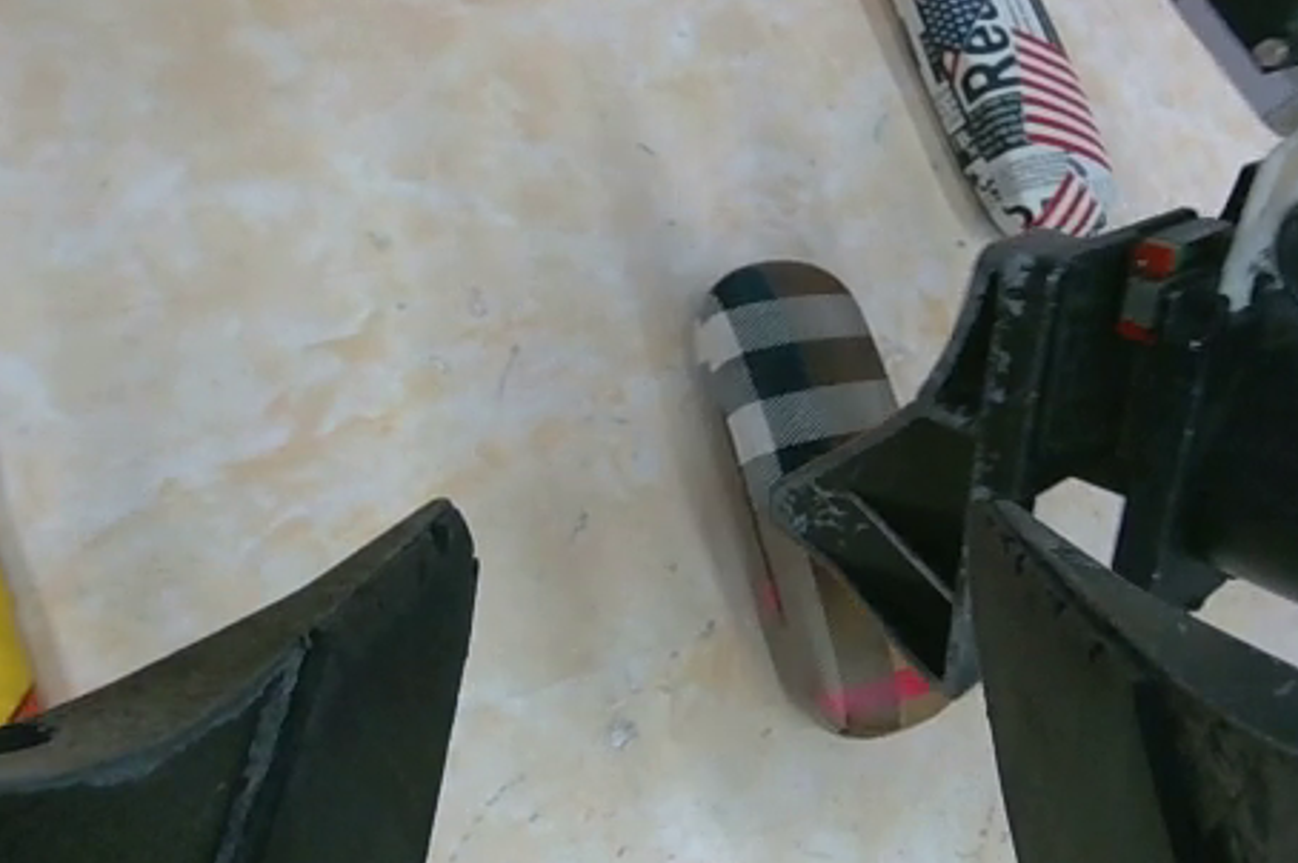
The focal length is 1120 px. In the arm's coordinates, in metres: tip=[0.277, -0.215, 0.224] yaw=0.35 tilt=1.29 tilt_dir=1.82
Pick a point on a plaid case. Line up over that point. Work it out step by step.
Plaid case: pixel (787, 350)
Where the gripper would land: (497, 712)
Gap right in the image ~ 0.078 m
Gap up in the image ~ 0.112 m
Image right, in the arm's axes = (cos(yaw), sin(yaw)) = (cos(0.35), sin(0.35)) = (0.939, 0.343)
Image up, in the arm's axes = (-sin(yaw), cos(yaw)) = (-0.343, 0.939)
Move = gap right * image right + gap up * image up = 0.078 * (0.939, 0.343) + 0.112 * (-0.343, 0.939) = (0.035, 0.132) m
New position = tip + move = (0.277, -0.215) + (0.035, 0.132) = (0.312, -0.083) m
Distance to move = sqrt(0.035**2 + 0.132**2) = 0.137 m
Already lined up (within 0.02 m)? 0.137 >= 0.02, so no
